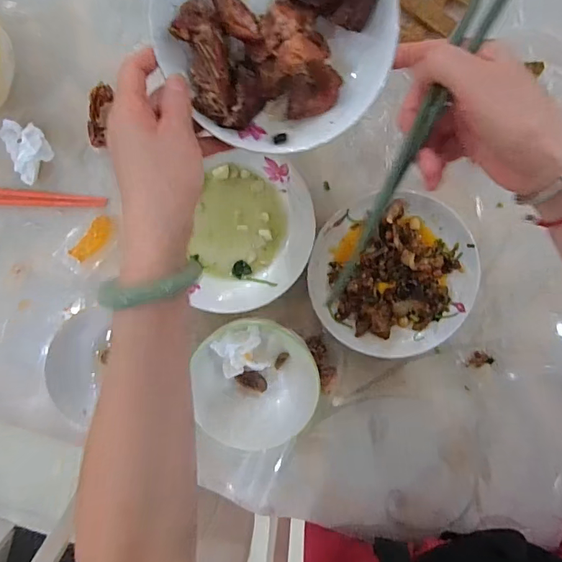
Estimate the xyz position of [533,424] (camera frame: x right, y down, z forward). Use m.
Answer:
(0.278, 0.156, 0.491)

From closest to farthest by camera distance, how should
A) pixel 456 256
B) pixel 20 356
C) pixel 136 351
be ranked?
pixel 136 351 → pixel 456 256 → pixel 20 356

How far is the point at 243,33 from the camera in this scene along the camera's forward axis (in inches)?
11.33

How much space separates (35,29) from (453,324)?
0.501 meters

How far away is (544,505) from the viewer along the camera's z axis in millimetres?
515

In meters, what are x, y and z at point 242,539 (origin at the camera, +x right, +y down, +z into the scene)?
(-0.062, 0.426, 0.782)

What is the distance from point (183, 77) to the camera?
31.3 centimetres

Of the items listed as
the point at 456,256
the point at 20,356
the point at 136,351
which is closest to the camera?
the point at 136,351

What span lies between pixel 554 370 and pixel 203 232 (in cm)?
39.5

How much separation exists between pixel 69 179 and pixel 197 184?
244 mm

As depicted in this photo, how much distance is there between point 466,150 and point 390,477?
1.245 ft

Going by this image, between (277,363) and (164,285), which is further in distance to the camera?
(277,363)

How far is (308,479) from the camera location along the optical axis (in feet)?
1.730

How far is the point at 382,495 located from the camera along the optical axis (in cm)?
52.1

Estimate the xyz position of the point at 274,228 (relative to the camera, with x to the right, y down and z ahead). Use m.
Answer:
(-0.006, -0.055, 0.448)

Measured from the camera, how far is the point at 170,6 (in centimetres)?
29.8

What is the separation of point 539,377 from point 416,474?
171 mm

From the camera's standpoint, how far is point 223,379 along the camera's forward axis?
0.471 m

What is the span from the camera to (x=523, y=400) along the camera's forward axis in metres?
0.485

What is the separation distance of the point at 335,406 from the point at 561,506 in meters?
0.285

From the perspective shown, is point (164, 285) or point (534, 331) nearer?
point (164, 285)

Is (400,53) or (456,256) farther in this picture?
(456,256)

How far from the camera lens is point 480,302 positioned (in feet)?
1.534
